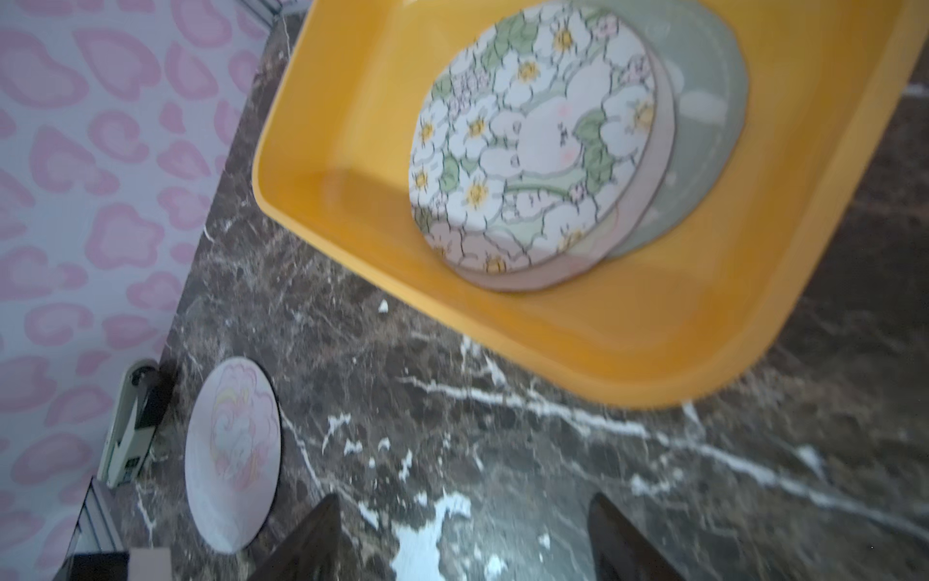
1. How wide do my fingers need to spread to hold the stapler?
roughly 5.7 cm
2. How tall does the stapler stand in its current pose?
roughly 3.0 cm
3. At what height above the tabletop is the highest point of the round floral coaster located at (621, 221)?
roughly 1.6 cm
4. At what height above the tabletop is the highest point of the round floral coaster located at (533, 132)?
roughly 2.1 cm
